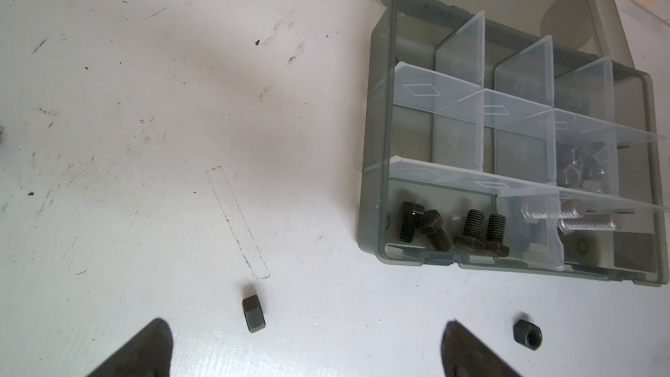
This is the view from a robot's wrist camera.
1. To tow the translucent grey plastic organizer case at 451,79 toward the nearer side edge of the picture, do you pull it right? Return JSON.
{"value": "yes"}
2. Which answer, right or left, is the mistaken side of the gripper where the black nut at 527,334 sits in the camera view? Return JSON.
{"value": "left"}
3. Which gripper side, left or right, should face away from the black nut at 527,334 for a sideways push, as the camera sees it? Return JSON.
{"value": "left"}
